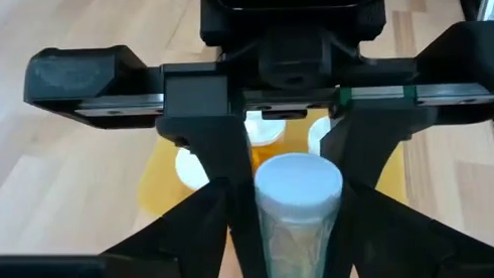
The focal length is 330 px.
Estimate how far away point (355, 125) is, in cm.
11.0
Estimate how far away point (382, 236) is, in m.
0.08
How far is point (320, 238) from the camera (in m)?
0.10
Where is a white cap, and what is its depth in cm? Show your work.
Position in the image: (299, 178)
Endpoints: (256, 187), (341, 187)
Size in pixels = 341 - 256 = 85 px
True size ~ 2.5 cm
Distance from the camera = focal length * true size / size in pixels = 330 * 2.5 / 85 = 9.7 cm
